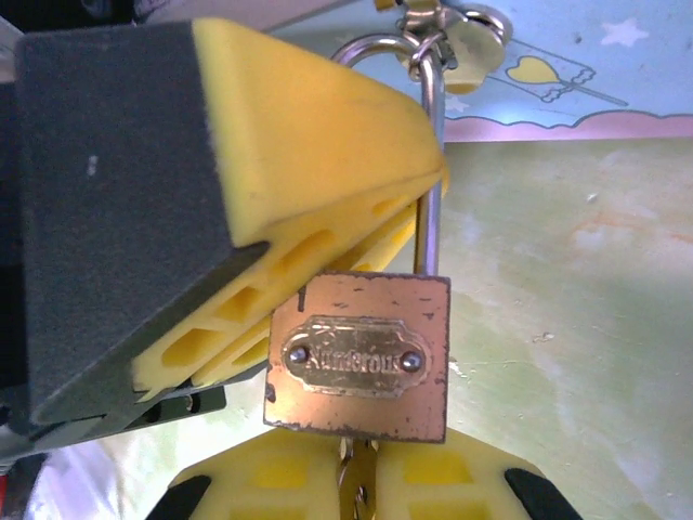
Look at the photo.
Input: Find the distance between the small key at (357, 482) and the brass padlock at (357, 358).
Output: About 3.0 cm
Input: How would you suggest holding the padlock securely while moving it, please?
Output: Grip its metal shackle firmly.
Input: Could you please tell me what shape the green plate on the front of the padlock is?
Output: The plate is gold-coloured, not green.
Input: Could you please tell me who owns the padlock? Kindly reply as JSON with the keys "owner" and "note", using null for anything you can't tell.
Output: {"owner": null, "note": "The photo doesn't show who owns the padlock."}
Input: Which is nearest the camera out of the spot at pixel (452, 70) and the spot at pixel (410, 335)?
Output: The spot at pixel (410, 335)
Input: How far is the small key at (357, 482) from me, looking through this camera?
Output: About 7.6 cm
